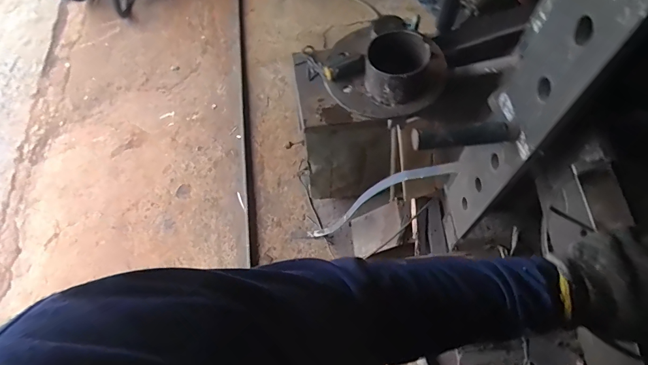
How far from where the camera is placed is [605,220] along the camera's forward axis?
1.452ft

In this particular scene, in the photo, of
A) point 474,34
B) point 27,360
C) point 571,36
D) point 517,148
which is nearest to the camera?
point 27,360

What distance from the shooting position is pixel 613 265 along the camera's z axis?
0.372m

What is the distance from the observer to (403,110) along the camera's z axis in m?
0.699

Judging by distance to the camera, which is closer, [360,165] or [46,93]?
[360,165]

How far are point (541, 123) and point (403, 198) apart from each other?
2.524 feet

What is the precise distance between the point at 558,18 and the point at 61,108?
248.6 cm

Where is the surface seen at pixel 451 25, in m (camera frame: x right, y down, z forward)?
(0.276, -0.340, 0.800)

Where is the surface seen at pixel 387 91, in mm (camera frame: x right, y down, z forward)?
(114, -165, 670)

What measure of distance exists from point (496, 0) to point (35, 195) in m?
2.131

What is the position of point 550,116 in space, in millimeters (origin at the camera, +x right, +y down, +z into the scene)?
(298, -86, 487)

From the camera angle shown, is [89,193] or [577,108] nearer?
[577,108]

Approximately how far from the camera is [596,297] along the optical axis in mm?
360

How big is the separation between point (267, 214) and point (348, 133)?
1.906 ft

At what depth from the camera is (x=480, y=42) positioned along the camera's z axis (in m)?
0.793

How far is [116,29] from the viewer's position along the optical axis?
7.798ft

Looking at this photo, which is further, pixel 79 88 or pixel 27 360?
pixel 79 88

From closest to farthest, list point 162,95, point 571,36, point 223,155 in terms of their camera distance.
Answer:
point 571,36
point 223,155
point 162,95

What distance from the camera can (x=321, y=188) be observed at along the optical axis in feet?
4.704

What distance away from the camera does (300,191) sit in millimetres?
1639

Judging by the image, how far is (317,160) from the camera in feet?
4.151

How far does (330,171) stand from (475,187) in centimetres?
64.3

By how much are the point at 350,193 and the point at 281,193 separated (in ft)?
0.964
